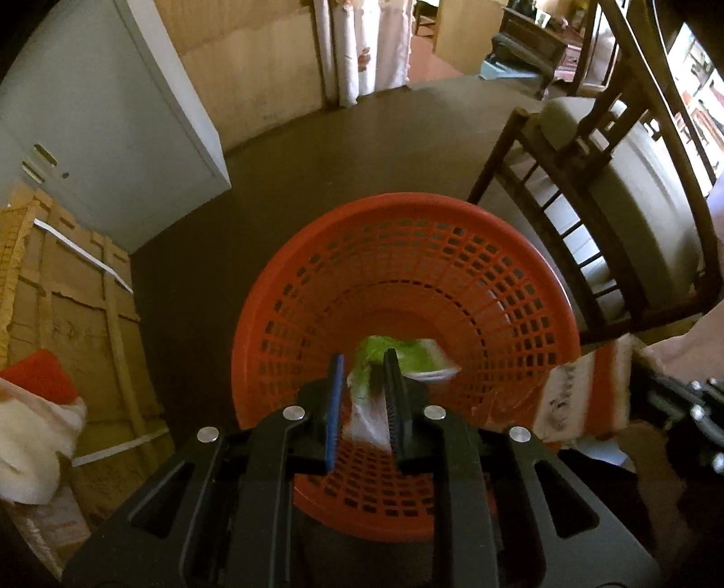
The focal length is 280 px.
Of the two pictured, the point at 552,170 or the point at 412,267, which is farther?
the point at 552,170

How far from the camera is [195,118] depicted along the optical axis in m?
0.599

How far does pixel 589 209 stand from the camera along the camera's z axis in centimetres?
33.5

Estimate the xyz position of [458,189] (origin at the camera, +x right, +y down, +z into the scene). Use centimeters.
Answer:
(32.3, -33.5, 86.0)

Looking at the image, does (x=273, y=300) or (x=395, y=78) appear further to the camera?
(x=395, y=78)

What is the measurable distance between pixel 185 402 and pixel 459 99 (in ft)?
5.394

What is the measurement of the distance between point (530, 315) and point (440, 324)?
0.237 ft

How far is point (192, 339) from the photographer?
0.666 metres

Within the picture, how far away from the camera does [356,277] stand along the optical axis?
0.188m

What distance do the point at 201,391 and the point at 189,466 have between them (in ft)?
2.389

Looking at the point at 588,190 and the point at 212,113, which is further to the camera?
the point at 212,113

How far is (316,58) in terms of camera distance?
33.23 inches

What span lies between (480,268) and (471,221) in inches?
1.51

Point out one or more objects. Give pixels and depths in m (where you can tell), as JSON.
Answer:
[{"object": "grey cabinet", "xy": [91, 118]}, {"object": "round red plastic basket", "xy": [498, 281], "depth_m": 0.174}, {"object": "wooden chair", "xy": [602, 195]}]

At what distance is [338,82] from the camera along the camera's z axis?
3.240ft

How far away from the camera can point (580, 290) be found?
433mm

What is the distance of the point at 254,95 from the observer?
0.875 metres

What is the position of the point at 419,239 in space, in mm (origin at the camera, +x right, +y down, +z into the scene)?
(36, -32, 175)
